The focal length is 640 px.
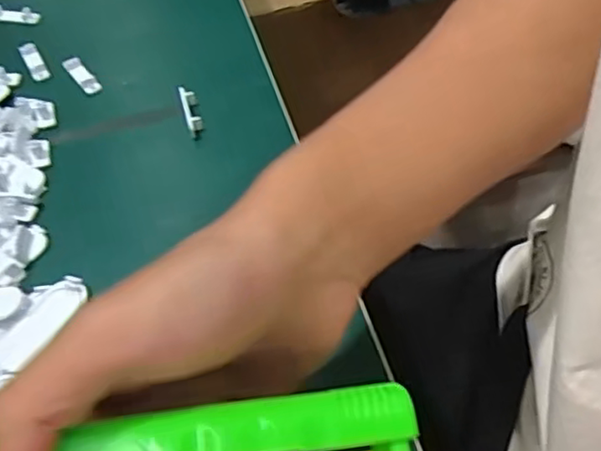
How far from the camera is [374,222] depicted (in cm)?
22.4

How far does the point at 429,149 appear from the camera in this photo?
0.762 feet

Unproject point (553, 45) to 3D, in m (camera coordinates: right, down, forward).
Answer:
(0.106, -0.075, 0.263)

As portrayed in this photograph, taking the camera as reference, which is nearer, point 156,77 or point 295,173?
point 295,173

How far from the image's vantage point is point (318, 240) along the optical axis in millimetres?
210

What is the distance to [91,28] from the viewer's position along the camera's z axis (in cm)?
44.2

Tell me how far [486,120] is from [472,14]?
60 millimetres

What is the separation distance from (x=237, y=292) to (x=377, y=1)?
2.137 ft

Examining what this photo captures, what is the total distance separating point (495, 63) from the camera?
0.252 metres

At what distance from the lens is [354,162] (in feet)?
0.733

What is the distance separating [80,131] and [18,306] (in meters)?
0.123

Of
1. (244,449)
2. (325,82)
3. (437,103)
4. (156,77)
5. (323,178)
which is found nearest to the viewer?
(244,449)

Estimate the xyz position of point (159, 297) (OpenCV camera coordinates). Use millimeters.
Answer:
(-39, 20, 179)

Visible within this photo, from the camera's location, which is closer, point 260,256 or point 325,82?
point 260,256

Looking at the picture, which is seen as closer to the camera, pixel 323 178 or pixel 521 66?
pixel 323 178

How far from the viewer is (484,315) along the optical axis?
0.434 metres

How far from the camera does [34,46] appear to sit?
426mm

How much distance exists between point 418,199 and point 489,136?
4.2 centimetres

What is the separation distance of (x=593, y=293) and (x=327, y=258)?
10.5 cm

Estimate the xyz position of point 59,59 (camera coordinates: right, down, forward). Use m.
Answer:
(-0.156, -0.108, 0.419)

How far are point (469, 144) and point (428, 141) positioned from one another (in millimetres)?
20

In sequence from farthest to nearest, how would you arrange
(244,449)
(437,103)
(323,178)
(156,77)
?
(156,77)
(437,103)
(323,178)
(244,449)

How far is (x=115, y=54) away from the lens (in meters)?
0.422
